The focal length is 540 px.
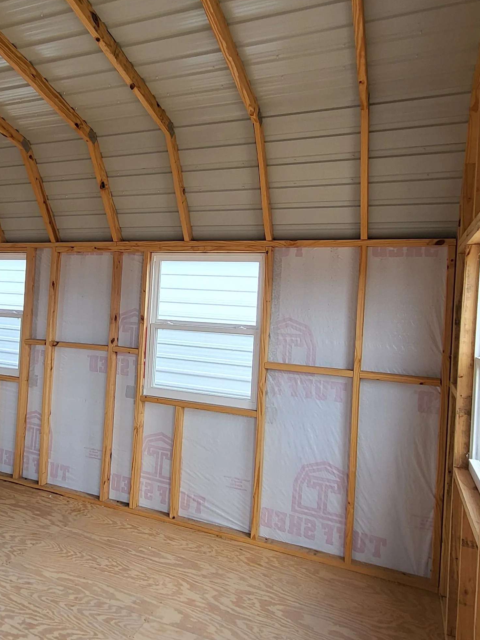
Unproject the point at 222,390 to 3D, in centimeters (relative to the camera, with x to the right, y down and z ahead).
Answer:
(-21, 67, 523)

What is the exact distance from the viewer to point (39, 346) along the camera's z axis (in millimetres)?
5886

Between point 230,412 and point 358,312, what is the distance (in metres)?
1.46

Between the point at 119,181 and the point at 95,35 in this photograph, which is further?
the point at 119,181

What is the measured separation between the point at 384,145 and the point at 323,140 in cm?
45

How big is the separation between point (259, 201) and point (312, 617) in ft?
10.8

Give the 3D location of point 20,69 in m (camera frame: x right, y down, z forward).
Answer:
(-1.70, -1.94, 3.89)

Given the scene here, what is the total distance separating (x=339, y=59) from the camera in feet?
12.4

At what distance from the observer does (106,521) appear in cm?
512

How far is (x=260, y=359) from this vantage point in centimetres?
504

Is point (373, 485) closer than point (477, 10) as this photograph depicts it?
No

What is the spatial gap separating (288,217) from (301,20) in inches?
70.4

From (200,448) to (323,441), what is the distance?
1158 mm

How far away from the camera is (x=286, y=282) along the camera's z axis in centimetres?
506

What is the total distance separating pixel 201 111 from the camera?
4.46 m

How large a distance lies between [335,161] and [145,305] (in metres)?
2.22

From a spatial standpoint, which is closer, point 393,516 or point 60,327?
point 393,516

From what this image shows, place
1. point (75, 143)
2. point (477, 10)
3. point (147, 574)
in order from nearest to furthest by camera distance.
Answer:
1. point (477, 10)
2. point (147, 574)
3. point (75, 143)

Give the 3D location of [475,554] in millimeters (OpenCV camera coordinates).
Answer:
(1127, 1164, 2997)

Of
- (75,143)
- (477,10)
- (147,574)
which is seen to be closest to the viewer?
(477,10)

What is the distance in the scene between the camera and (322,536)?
4.90 meters

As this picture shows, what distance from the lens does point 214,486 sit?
5.21 metres

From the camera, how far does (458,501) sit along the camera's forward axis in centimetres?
374
